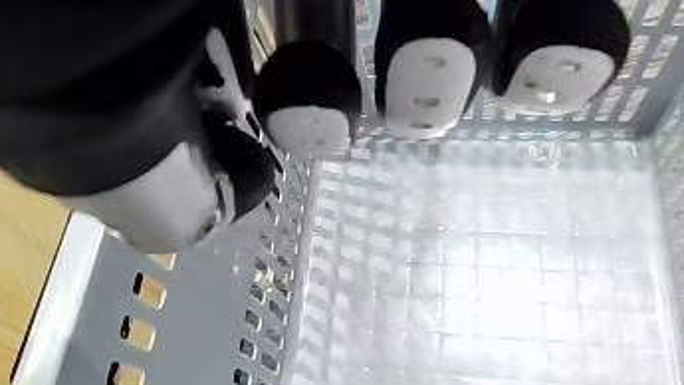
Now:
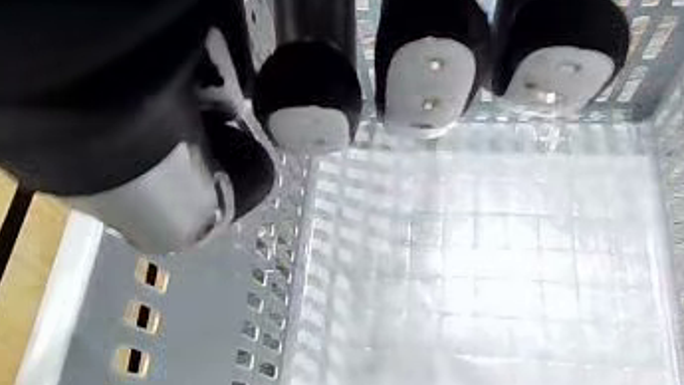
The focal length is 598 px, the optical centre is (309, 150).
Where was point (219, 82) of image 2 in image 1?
on the gripper
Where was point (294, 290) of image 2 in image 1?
[293, 309]
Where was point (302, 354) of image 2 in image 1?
[300, 375]
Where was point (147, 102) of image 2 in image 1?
on the gripper
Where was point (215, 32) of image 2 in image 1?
on the gripper
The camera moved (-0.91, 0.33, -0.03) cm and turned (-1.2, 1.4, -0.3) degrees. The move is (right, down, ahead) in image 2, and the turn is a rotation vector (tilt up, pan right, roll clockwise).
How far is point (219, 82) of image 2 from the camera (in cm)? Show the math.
Same point in image 1: it moves with the camera, so can't triangulate
Depth by eye: about 9.2 cm
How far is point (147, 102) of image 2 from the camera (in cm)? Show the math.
Same point in image 1: it moves with the camera, so can't triangulate
Depth by eye: about 6.7 cm
